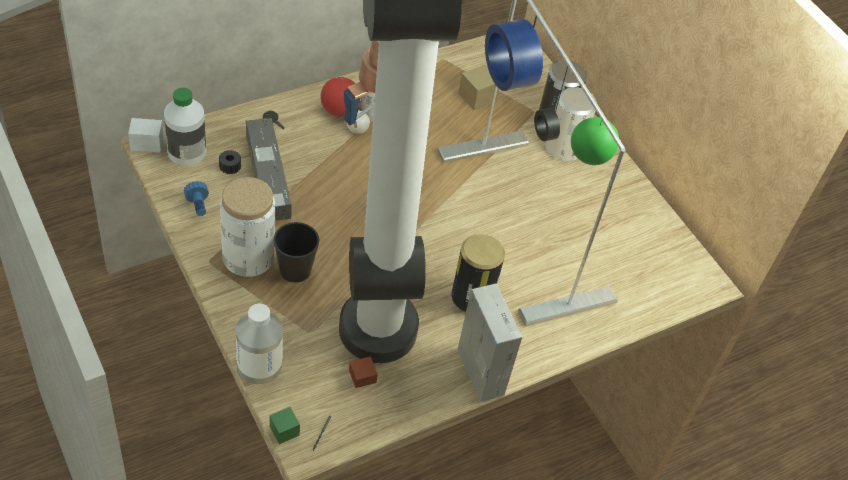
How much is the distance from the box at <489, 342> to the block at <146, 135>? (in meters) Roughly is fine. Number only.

0.7

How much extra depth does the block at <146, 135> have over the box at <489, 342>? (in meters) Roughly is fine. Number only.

0.3

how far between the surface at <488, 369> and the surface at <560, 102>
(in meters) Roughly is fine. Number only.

0.5

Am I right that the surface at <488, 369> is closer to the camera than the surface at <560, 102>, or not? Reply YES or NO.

YES

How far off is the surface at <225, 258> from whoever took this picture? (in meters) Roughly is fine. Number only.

1.8

